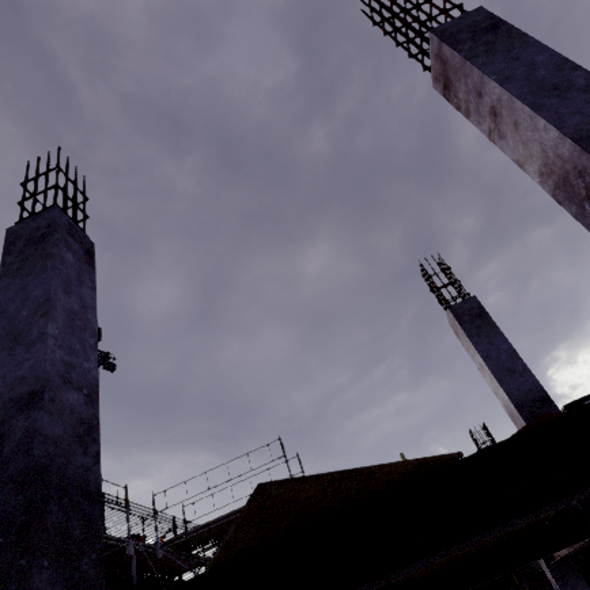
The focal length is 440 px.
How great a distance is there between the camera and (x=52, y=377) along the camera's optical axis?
3.60 m

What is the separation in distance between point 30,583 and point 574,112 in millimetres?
4936

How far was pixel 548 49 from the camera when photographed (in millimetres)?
4004

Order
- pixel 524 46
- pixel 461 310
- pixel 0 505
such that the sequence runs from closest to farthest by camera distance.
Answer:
pixel 0 505 → pixel 524 46 → pixel 461 310

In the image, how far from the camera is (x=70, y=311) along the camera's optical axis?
14.2 ft

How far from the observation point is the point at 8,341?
3.95 metres

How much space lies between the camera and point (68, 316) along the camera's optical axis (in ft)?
14.0

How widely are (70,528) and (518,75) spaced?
5.05 metres

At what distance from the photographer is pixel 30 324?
4001mm

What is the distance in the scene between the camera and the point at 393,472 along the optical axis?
80.9 inches

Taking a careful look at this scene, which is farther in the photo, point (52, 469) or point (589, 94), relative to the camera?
point (589, 94)

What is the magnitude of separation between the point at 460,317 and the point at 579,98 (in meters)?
5.27

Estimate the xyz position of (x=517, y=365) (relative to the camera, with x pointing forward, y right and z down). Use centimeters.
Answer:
(728, 397, 128)

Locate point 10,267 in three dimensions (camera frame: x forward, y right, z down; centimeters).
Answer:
(467, -279, -22)

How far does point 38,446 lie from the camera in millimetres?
3116

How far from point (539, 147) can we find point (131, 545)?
11.1 m

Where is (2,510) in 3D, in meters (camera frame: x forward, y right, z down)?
(2.88, -1.90, 1.44)

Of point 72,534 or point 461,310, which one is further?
point 461,310

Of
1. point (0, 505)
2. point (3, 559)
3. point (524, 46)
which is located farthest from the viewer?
point (524, 46)

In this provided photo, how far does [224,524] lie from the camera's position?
11.1 meters

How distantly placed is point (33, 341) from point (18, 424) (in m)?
0.78

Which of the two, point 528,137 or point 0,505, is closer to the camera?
point 0,505

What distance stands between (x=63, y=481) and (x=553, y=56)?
5270 millimetres
